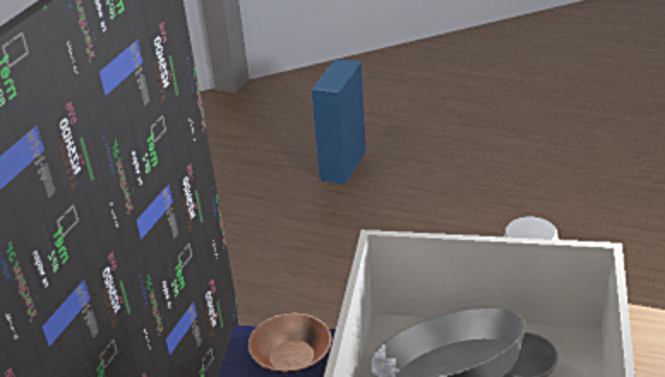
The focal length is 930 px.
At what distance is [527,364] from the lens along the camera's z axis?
1.42 meters

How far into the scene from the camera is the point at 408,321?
5.015 ft

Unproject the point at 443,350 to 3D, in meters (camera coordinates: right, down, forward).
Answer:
(0.174, 0.254, 1.438)

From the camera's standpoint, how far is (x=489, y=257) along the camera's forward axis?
4.727 feet

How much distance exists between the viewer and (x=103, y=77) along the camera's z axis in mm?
1352

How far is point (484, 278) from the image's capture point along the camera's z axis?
1.47 meters

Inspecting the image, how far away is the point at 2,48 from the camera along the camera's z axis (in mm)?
1146

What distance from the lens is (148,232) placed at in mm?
1525

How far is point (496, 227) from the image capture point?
9.205ft

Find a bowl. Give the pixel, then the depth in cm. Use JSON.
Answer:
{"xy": [290, 343], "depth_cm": 150.1}

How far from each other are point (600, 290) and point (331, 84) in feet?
5.22

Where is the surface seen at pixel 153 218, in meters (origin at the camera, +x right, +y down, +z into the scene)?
(-0.296, 0.050, 1.535)

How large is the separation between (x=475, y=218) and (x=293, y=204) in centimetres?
58.0

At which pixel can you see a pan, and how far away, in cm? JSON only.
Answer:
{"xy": [437, 357], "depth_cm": 141.8}
